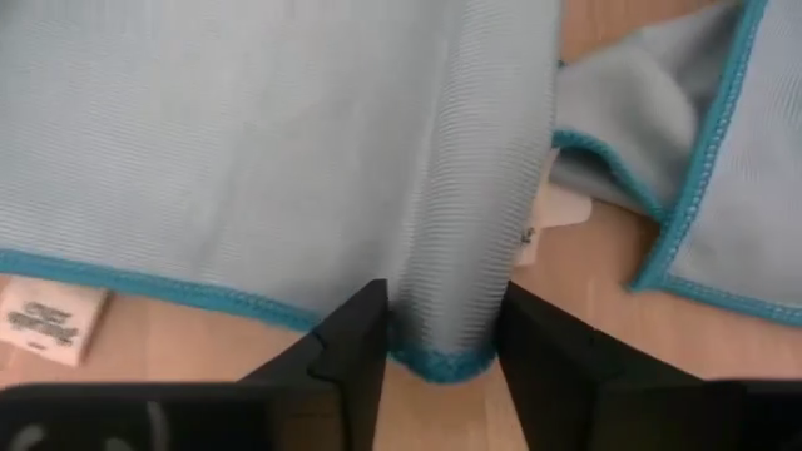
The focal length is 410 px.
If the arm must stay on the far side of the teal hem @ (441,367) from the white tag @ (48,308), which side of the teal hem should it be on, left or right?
Right

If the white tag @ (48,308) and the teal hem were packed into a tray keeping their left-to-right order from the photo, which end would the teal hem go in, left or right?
Right

